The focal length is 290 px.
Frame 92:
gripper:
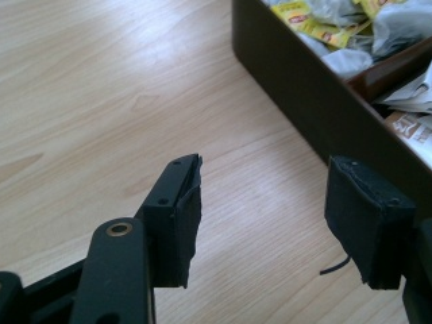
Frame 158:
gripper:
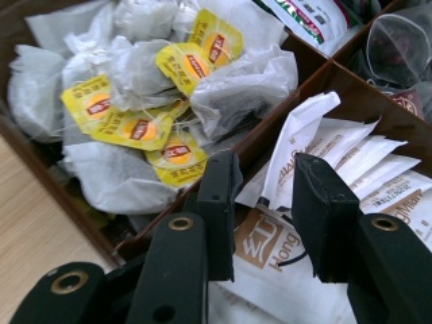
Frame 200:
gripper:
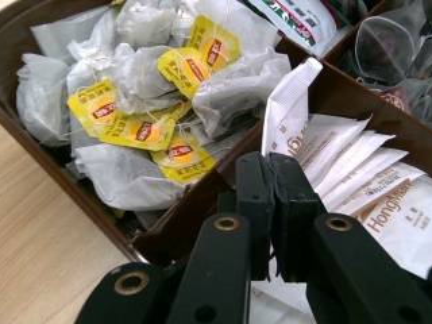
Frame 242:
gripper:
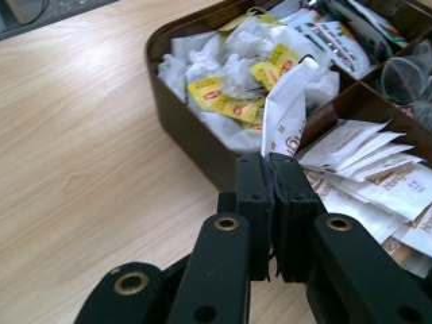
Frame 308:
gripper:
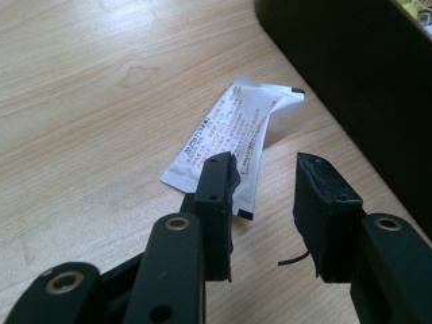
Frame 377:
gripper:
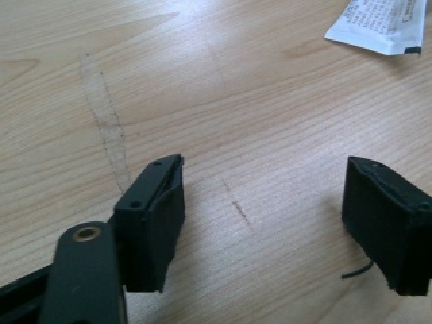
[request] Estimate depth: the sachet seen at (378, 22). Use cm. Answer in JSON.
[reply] {"value_cm": 14.0}
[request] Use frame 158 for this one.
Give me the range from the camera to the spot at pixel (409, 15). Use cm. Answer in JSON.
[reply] {"value_cm": 15.3}
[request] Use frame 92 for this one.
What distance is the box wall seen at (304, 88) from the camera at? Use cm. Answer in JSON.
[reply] {"value_cm": 16.6}
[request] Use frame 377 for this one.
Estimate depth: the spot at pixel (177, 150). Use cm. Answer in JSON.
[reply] {"value_cm": 12.3}
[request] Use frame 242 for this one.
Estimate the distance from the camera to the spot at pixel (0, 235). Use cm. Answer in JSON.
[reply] {"value_cm": 20.6}
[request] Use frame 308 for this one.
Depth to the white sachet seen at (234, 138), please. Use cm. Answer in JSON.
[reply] {"value_cm": 12.9}
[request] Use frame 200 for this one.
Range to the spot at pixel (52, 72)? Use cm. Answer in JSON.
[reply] {"value_cm": 16.1}
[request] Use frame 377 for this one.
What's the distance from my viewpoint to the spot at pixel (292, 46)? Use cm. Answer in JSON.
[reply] {"value_cm": 14.3}
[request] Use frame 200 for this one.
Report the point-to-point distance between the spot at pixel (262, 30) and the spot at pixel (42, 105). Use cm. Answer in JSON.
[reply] {"value_cm": 11.5}
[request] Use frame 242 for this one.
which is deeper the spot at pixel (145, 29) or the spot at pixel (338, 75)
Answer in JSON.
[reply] {"value": "spot at pixel (145, 29)"}
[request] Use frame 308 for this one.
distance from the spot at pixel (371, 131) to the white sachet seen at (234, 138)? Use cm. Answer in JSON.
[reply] {"value_cm": 6.6}
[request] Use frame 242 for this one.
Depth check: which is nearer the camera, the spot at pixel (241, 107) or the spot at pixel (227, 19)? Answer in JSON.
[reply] {"value": "spot at pixel (241, 107)"}
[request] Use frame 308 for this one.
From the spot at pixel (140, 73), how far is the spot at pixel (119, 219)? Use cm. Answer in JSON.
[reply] {"value_cm": 7.6}
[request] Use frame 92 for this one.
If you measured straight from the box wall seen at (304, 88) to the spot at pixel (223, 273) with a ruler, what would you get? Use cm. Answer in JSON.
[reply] {"value_cm": 11.4}
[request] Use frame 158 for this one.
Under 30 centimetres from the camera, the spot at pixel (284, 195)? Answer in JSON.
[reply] {"value": true}
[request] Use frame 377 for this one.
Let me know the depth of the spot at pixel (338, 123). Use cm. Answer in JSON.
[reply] {"value_cm": 12.3}
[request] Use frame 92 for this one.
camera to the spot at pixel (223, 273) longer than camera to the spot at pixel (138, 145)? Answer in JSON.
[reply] {"value": false}
